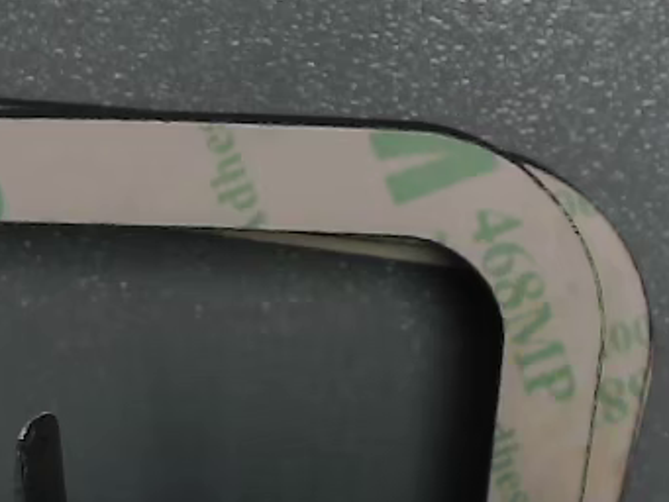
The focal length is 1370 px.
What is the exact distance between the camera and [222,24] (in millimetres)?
153

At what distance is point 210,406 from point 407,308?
27 millimetres

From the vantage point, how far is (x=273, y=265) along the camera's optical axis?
0.161 m

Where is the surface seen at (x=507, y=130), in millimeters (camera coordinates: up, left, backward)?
(14, -20, -158)

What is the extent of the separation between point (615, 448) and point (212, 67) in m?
0.064

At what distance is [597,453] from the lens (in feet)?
0.500

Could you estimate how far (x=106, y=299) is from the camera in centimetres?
16.2

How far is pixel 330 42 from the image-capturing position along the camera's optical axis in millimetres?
154

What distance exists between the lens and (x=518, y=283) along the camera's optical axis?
142 millimetres

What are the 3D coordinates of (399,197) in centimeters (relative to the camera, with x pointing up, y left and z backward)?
(0.6, -0.7, -13.9)

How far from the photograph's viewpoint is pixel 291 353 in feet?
0.538

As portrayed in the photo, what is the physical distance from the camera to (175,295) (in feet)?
0.531

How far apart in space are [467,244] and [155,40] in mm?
44

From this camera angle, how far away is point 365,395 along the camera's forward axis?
16.5 cm

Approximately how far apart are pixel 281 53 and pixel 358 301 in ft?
0.102

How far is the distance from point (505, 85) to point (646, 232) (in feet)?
0.083

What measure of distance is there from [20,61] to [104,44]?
1.0cm

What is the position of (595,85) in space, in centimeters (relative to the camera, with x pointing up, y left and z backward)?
(2.0, -3.1, -15.7)
